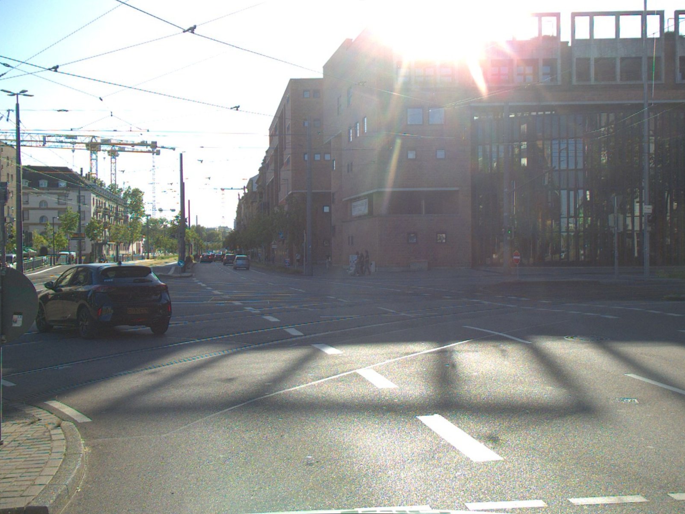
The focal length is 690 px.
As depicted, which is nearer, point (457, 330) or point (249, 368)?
point (249, 368)

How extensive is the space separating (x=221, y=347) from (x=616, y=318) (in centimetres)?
876

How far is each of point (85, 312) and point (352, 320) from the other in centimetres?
606

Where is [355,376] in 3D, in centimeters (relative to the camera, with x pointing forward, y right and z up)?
(877, 17, -144)

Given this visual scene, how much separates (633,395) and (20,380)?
7858 millimetres

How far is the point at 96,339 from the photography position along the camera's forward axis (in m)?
13.3

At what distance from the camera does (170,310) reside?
45.2 feet

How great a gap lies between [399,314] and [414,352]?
7.07 m

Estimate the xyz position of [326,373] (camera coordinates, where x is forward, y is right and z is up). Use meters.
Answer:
(8.98, -0.21, -1.44)

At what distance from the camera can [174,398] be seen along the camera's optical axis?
7.66m

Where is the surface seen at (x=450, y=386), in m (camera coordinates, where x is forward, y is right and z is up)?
(8.04, 1.26, -1.43)

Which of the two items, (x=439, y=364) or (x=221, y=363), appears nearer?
(x=439, y=364)

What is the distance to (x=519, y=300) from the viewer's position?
2152 cm

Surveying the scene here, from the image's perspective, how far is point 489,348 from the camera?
1087 centimetres

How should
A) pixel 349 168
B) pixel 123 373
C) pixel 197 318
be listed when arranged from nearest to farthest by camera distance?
pixel 123 373 < pixel 197 318 < pixel 349 168

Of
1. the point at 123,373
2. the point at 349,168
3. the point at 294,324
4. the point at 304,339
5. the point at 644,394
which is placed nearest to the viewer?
the point at 644,394

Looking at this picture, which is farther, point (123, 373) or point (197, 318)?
point (197, 318)

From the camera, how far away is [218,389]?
811cm

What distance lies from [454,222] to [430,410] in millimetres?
50857

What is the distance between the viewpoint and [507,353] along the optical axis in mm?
10496

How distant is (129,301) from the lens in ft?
43.6

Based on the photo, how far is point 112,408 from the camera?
288 inches

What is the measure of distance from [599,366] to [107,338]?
917cm
